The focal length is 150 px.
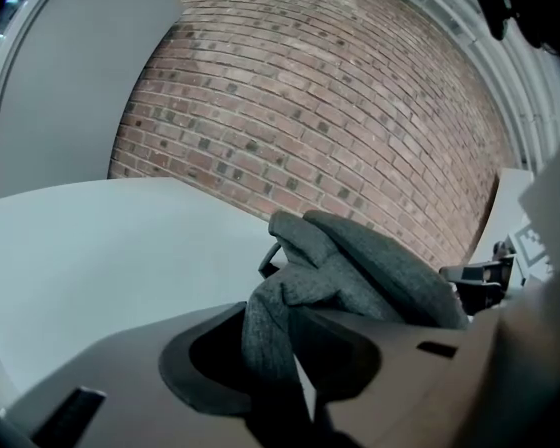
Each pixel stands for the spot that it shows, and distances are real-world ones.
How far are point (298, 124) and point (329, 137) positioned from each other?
11.9 centimetres

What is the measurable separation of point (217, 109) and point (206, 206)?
1.214 feet

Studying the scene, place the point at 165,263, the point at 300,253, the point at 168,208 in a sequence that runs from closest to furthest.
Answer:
1. the point at 300,253
2. the point at 165,263
3. the point at 168,208

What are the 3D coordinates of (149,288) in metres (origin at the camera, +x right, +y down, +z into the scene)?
(-0.143, 0.071, 0.124)

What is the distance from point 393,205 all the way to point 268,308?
710 millimetres

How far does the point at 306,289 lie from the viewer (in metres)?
0.091

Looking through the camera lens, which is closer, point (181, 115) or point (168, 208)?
point (168, 208)

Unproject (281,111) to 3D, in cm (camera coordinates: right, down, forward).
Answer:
(1.1, -39.7, 46.6)

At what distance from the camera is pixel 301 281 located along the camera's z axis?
0.095 metres

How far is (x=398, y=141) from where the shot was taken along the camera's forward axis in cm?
49.8

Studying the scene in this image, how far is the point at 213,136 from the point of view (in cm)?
47.9

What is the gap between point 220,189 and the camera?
0.536m

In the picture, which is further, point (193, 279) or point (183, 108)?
point (183, 108)

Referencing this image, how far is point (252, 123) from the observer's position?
0.475m

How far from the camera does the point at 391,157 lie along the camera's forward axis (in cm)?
51.7

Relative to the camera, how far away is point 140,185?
0.318 meters

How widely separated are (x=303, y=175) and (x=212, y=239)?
0.391 m
